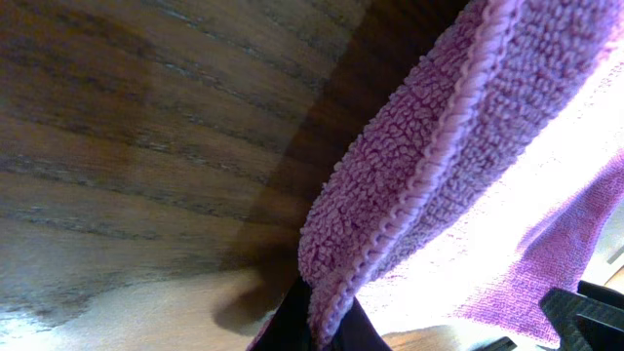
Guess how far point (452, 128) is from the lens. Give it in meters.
0.066 m

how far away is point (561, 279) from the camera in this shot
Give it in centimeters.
20.2 cm

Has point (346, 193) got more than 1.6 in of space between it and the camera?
yep

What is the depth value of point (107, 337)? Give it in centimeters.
7.5 cm

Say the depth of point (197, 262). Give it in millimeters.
76 mm

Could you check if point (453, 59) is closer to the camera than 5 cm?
nope

